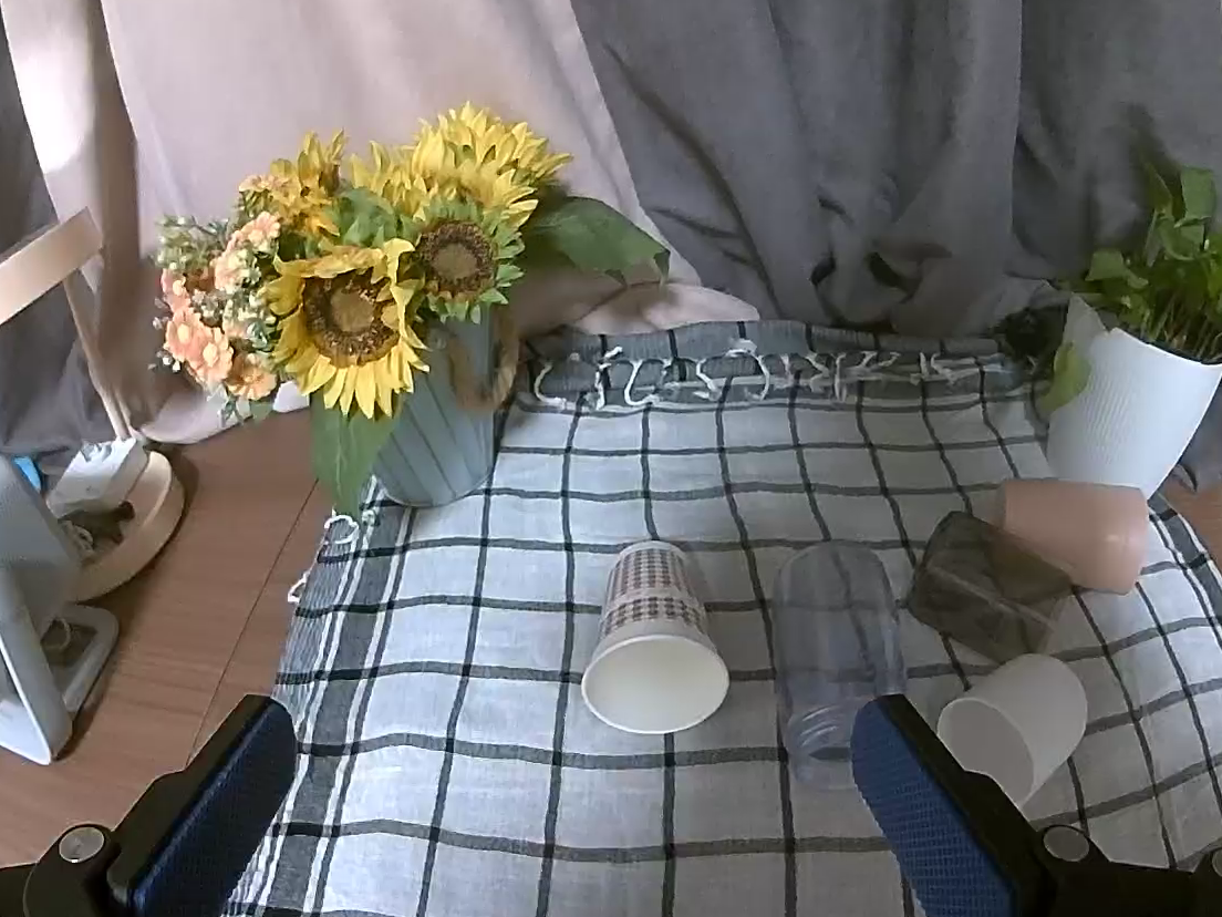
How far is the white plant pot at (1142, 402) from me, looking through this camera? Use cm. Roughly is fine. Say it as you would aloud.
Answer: Thirty-four centimetres.
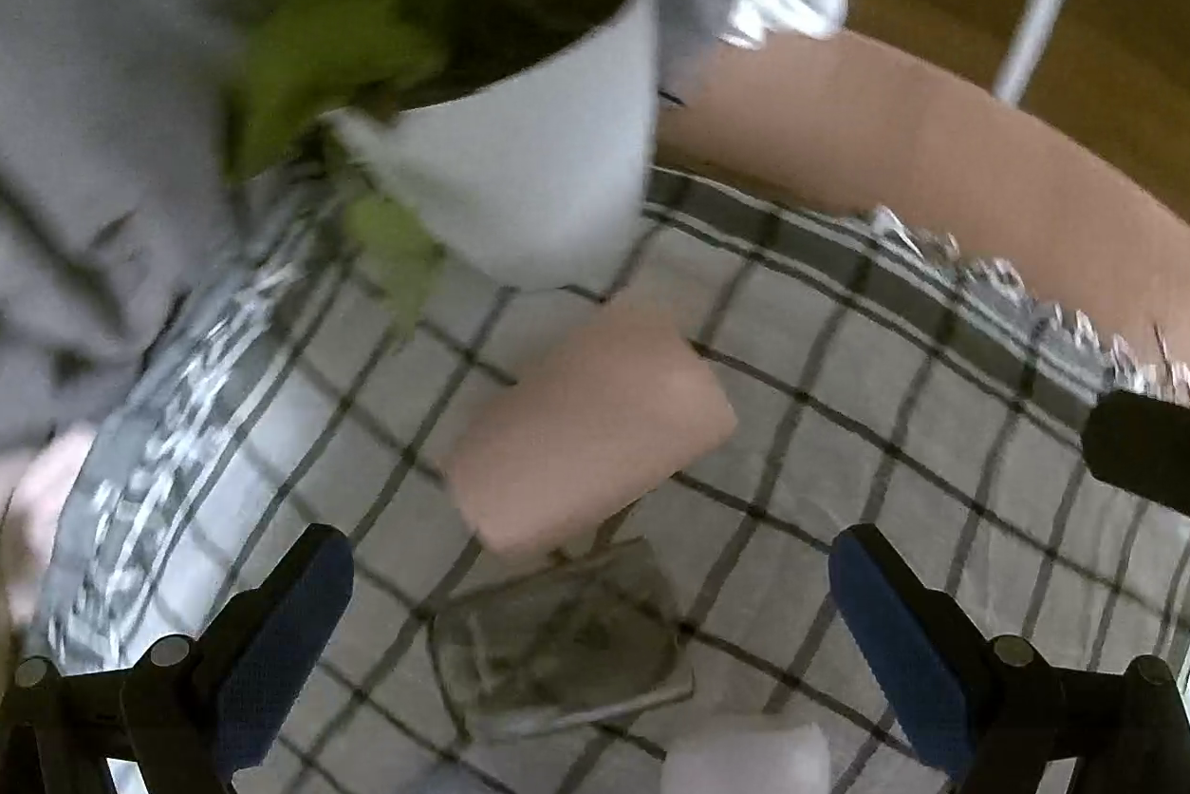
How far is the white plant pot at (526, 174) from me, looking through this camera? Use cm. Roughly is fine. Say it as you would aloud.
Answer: Twenty centimetres.
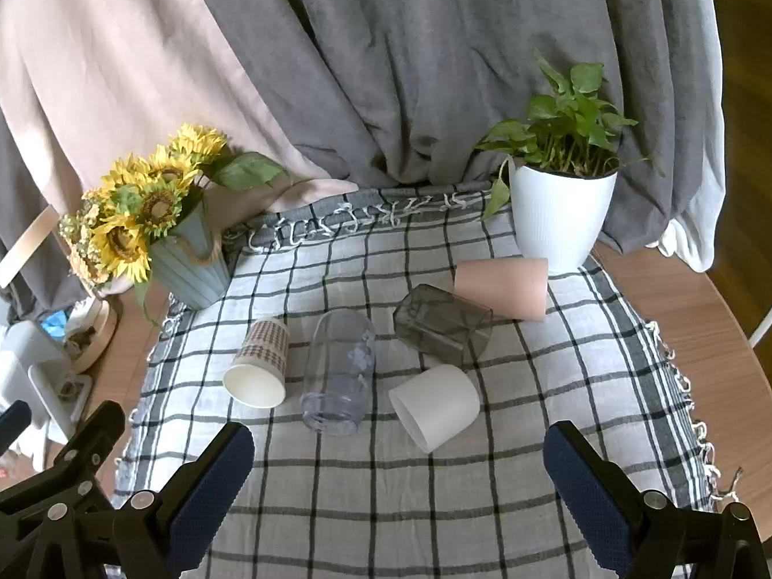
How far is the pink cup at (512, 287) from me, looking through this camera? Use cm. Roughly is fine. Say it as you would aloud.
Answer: Thirty-seven centimetres.
